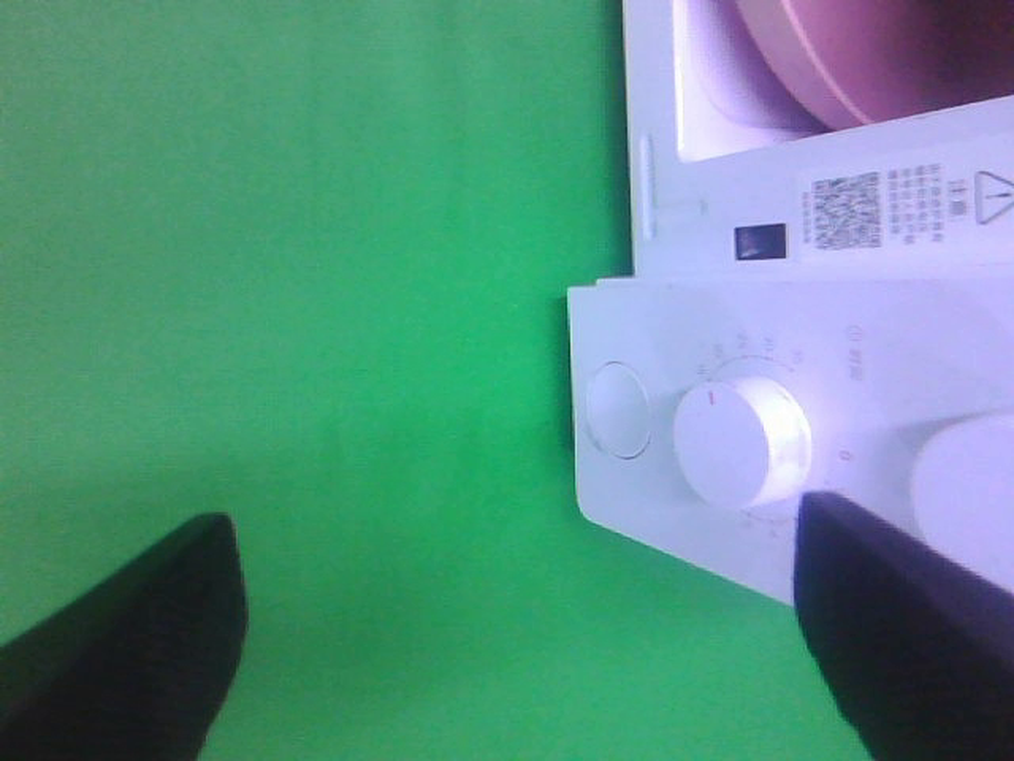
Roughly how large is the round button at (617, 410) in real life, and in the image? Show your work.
Real span ≈ 3.2 cm
Edge pixels: (617, 363), (617, 457)
Apparent span = 457 - 363 = 94 px
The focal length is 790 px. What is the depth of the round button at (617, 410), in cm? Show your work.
Distance = focal length × real span / apparent span = 790 × 3.2 / 94 = 26.9 cm
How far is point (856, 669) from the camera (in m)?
0.102
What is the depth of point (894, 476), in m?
0.189
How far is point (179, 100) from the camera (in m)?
0.220
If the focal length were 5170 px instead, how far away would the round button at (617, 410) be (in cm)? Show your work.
Distance = focal length × real span / apparent span = 5170 × 3.2 / 94 = 176.0 cm
